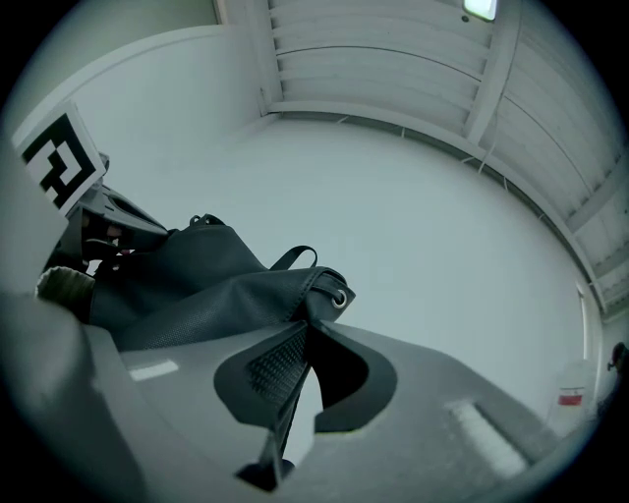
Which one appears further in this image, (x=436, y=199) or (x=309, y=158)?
(x=309, y=158)

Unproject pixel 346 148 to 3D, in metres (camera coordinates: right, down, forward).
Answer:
(0.216, -0.647, 0.848)

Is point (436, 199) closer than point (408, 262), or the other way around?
point (408, 262)

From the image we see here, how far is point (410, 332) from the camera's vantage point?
333 mm

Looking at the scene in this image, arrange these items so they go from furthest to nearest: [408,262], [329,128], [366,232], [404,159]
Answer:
[329,128], [404,159], [366,232], [408,262]

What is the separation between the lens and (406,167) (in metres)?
0.728

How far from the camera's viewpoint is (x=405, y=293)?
0.392 m

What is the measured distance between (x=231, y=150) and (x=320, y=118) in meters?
0.877

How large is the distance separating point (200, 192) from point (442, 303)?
123.7 centimetres

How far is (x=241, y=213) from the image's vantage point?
1.978 feet

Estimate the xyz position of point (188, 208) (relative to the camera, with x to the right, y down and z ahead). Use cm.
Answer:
(-68.3, -21.4, 65.4)

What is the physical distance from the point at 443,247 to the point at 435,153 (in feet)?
3.130

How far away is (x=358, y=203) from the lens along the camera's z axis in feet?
1.925

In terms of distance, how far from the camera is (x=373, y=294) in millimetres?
400

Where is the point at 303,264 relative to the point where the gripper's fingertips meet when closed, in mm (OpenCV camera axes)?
(-24, 0, 353)

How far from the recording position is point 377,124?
3.262ft

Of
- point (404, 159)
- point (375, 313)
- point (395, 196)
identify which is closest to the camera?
point (375, 313)

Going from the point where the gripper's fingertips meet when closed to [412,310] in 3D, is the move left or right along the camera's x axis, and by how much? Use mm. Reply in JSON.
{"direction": "right", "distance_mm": 294}

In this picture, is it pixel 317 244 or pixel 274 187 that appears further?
pixel 274 187

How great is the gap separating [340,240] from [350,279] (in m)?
0.142

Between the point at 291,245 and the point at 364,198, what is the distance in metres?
0.369

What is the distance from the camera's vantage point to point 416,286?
0.398 meters

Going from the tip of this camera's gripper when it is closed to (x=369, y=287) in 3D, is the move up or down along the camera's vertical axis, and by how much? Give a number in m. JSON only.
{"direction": "down", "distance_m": 0.063}

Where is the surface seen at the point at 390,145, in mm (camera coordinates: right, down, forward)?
(558, -737, 872)

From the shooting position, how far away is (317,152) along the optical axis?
2.737 ft

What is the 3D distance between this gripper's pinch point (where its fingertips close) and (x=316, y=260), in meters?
0.357

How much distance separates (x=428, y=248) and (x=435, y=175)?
1.954 ft
